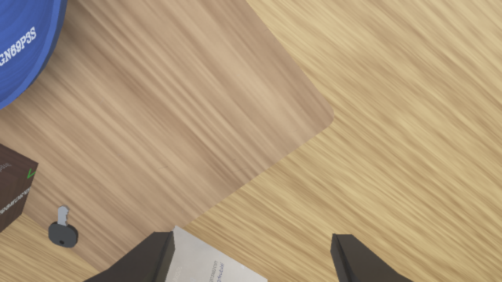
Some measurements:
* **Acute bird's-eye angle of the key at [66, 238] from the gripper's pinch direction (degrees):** 74°
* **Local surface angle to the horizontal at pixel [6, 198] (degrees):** 90°
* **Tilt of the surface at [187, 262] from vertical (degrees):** 0°
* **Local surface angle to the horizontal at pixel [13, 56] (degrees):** 37°
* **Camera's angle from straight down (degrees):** 26°
